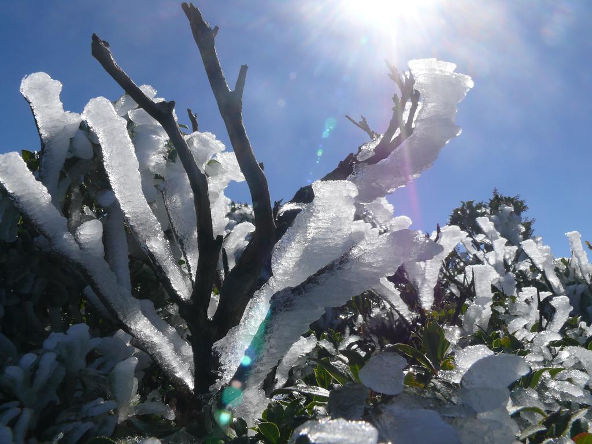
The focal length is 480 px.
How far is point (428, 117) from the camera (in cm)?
52.7
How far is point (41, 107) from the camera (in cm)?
55.3
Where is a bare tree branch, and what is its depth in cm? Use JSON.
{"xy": [193, 174], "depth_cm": 48.6}
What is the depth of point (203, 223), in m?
0.485
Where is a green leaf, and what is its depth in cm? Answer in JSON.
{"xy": [303, 391], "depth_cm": 38.0}
